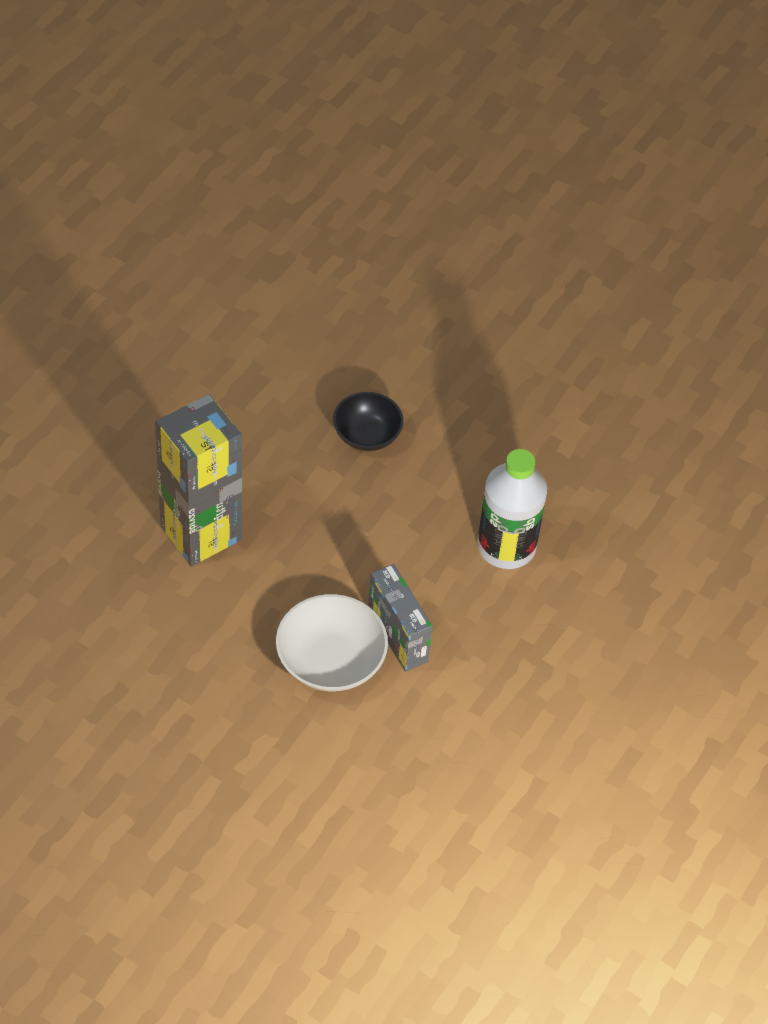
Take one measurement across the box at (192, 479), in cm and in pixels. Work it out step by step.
True size ~ 9.1 cm
Opposite edges: (158, 482), (241, 477)
Apparent size = sqrt((241 - 158)**2 + (482 - 477)**2) = 83 px
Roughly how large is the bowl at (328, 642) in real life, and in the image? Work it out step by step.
True size ~ 11.7 cm
Opposite edges: (276, 642), (387, 642)
Apparent size = 387 - 276 = 111 px
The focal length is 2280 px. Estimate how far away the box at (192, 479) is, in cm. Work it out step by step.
Distance = focal length * true size / apparent size = 2280 * 9.1 / 83 = 250.0 cm
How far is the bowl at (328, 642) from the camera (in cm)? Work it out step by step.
Distance = focal length * true size / apparent size = 2280 * 11.7 / 111 = 240.3 cm
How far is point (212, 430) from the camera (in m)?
2.339
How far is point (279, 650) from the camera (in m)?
2.381
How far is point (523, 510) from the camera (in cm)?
240.3
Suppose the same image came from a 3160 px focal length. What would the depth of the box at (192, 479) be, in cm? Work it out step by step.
Distance = focal length * true size / apparent size = 3160 * 9.1 / 83 = 346.5 cm
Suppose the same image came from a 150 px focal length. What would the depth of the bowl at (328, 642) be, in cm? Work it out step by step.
Distance = focal length * true size / apparent size = 150 * 11.7 / 111 = 15.8 cm
